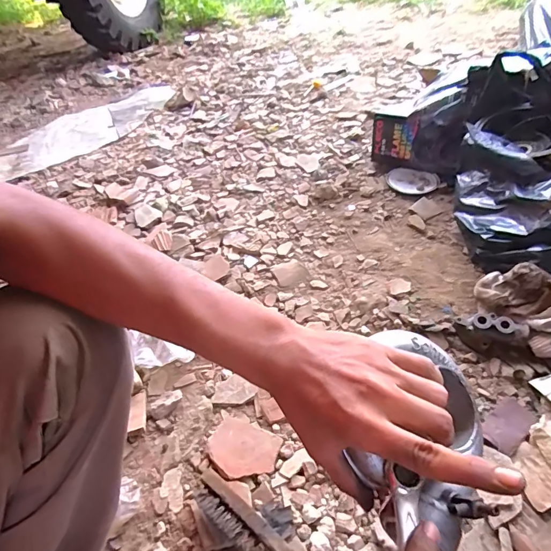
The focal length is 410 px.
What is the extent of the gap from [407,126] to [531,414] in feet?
2.566

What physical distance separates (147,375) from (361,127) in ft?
3.520

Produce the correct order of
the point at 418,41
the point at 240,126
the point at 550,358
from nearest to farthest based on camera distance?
the point at 550,358 → the point at 240,126 → the point at 418,41

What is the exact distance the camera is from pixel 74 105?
1709 mm

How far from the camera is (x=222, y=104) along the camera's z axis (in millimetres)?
1614

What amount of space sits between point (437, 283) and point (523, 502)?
1.392 ft

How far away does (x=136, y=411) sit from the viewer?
2.202 feet

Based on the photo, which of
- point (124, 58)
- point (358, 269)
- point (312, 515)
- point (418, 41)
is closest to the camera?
point (312, 515)

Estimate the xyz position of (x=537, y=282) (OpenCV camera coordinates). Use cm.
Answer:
(48.0, 1.3, 74.3)

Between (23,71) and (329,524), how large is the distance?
2555 mm

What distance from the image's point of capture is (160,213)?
108.1 centimetres

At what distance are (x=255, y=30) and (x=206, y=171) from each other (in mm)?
1530

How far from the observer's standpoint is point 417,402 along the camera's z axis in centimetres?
24.8

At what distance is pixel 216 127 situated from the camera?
145.1cm

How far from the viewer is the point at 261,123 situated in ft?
4.801

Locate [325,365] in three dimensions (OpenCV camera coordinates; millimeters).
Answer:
(33, 60, 269)

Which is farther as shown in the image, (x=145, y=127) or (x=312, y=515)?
(x=145, y=127)

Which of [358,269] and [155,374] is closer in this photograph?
[155,374]

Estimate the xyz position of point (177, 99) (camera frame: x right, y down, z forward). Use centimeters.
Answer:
(-40.0, -71.8, 165.8)

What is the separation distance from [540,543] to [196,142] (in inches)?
51.80

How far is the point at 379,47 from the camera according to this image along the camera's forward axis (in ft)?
6.106

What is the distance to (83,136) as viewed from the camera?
1454mm

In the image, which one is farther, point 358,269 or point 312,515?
point 358,269
